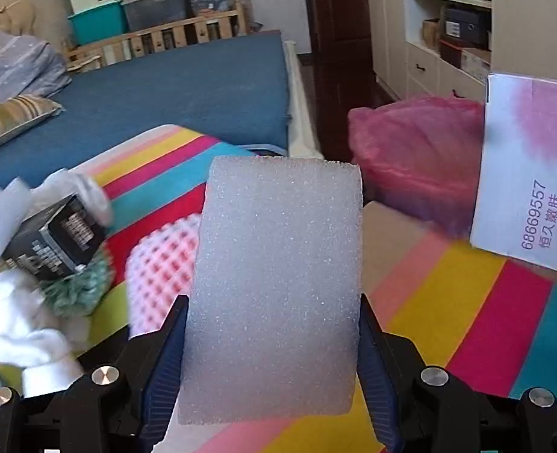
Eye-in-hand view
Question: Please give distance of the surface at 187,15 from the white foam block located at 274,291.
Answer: 3.386 m

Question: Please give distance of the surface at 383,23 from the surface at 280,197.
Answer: 2.663 m

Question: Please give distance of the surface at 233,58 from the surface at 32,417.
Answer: 1.631 m

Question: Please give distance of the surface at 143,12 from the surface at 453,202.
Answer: 3.396 m

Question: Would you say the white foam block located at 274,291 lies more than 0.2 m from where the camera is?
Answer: no

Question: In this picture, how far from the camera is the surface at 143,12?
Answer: 2.752 m

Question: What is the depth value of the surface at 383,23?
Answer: 2.253 m

